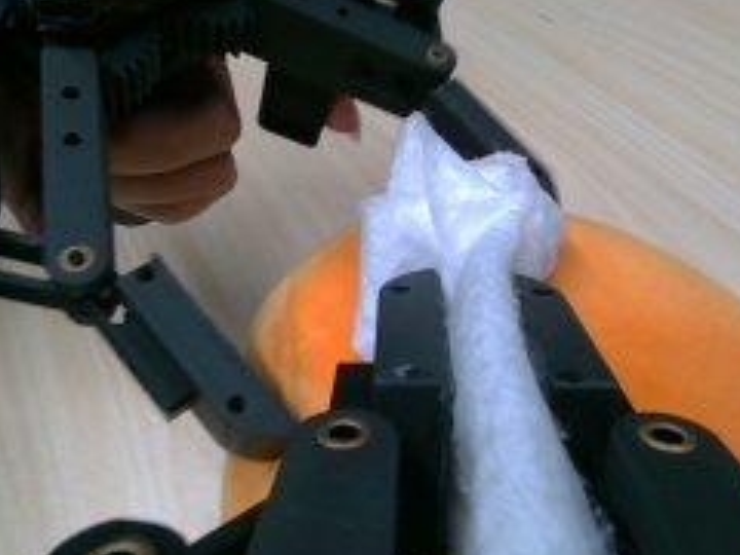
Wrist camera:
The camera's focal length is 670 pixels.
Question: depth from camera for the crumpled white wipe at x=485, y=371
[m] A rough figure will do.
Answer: 0.08 meters

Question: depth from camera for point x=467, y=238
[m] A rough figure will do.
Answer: 0.11 meters

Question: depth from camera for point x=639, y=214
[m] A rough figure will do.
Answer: 0.27 meters

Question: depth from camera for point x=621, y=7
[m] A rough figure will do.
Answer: 0.39 meters

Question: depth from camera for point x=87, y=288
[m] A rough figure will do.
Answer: 0.12 meters

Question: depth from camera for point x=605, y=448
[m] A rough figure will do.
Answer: 0.07 meters

